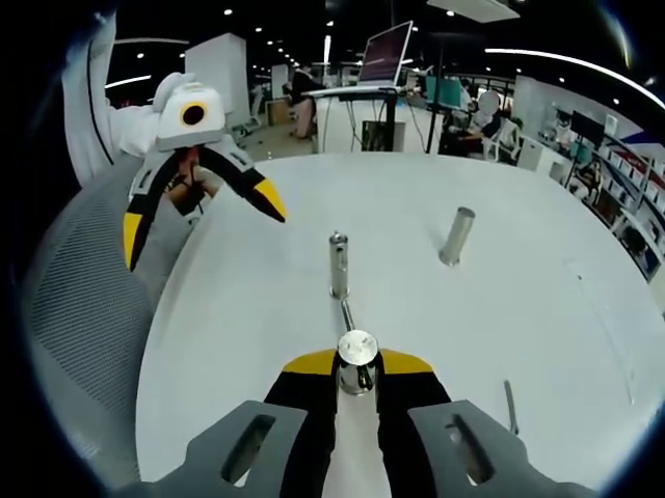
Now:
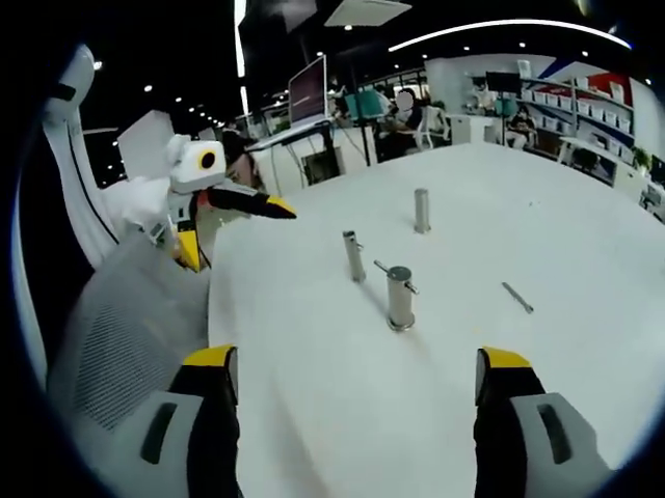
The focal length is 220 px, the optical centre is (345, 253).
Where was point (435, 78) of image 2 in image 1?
[522, 95]
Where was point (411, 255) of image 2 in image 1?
[419, 289]
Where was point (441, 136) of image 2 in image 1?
[509, 153]
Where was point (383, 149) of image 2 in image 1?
[448, 143]
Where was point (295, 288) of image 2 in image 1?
[266, 273]
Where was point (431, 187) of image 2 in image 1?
[480, 209]
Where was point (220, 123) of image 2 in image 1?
[296, 64]
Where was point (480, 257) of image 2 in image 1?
[498, 330]
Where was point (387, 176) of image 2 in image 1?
[438, 173]
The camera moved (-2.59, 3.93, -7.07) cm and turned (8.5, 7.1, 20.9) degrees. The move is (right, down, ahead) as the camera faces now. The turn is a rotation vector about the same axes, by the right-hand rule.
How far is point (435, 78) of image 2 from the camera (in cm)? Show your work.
Match in image 1: (522, 95)
Lens distortion: too large to triangulate
Depth ≈ 366.8 cm
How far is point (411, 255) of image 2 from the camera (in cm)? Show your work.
Match in image 1: (419, 289)
Lens distortion: small
With the camera's turn undone = (419, 289) rotated by (-8.5, -7.1, -20.9) degrees = (405, 297)
Parallax in y = 297 − 255 = 42 px
Pixels from centre = 297 − 253 = 44 px
Depth = (focal length × move down − pixels from centre × move ahead) ÷ parallax = (220 × 3.93 − 44 × (-7.07)) ÷ 42 = (864.6 − (-311.08)) ÷ 42 = 1175.68 ÷ 42 = 28.0 cm
